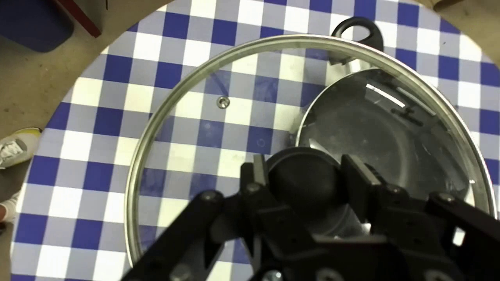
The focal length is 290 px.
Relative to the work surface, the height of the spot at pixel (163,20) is 0 mm.
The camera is 464 mm above the work surface.
